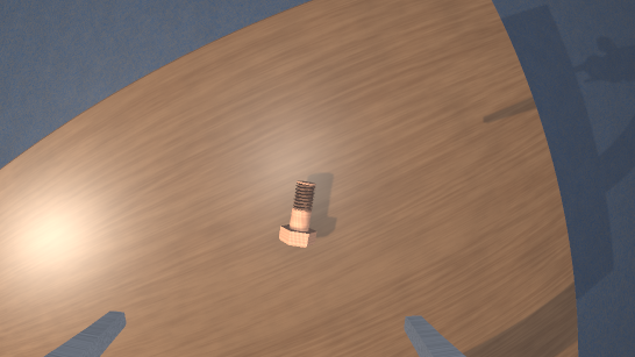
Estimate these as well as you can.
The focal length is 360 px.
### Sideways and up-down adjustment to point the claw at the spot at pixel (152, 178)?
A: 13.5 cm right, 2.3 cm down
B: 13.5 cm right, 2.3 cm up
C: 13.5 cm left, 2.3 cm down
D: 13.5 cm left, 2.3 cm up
D

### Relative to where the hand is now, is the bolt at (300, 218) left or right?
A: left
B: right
B

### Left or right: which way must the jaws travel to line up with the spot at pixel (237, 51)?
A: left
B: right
A

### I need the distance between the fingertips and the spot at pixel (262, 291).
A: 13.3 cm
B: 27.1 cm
B

